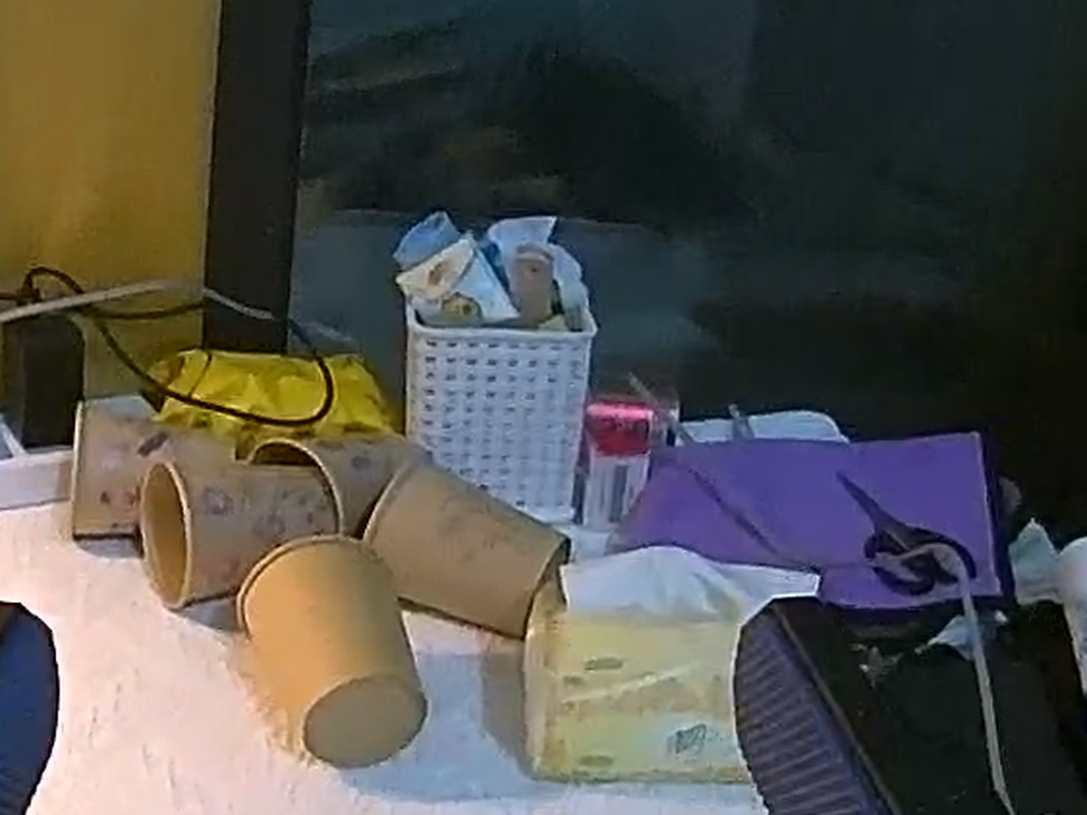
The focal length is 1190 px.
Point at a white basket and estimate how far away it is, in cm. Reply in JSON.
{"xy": [491, 389], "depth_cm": 63.9}
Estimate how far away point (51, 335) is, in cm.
64.1
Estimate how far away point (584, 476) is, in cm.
65.6
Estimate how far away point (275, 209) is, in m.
0.723
